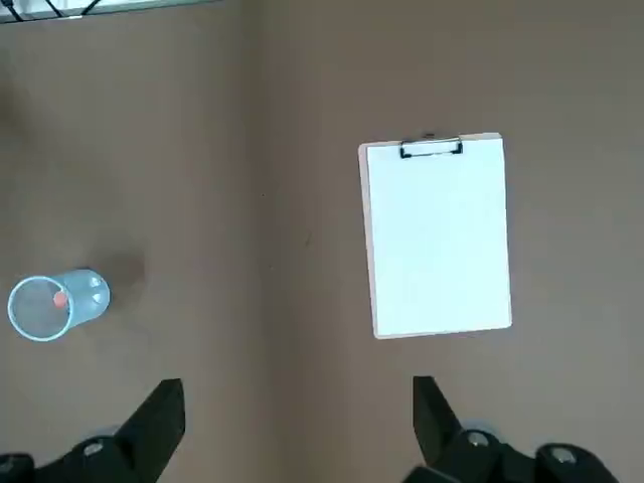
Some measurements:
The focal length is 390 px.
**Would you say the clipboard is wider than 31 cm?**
No.

